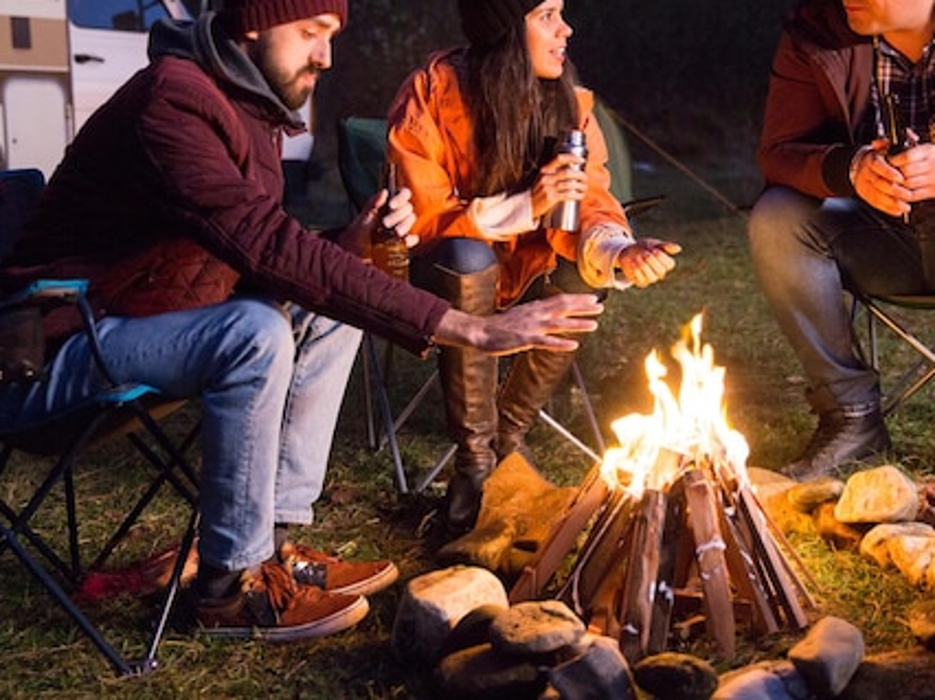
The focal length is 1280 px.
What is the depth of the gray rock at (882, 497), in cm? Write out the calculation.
Endpoints: (834, 506), (921, 506)
Real size ≈ 18.6 cm
Size in the image = 921 − 834 = 87 px
Distance = focal length × real size / size in the image = 1280 × 18.6 / 87 = 273.7 cm
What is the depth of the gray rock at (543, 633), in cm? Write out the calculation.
Endpoints: (489, 631), (586, 628)
Real size ≈ 15.8 cm
Size in the image = √((586 − 489)² + (631 − 628)²) = 97 px
Distance = focal length × real size / size in the image = 1280 × 15.8 / 97 = 208.5 cm
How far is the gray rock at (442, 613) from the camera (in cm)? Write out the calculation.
Endpoints: (395, 650), (495, 575)
Real size ≈ 22.5 cm
Size in the image = √((495 − 395)² + (650 − 575)²) = 125 px
Distance = focal length × real size / size in the image = 1280 × 22.5 / 125 = 230.4 cm
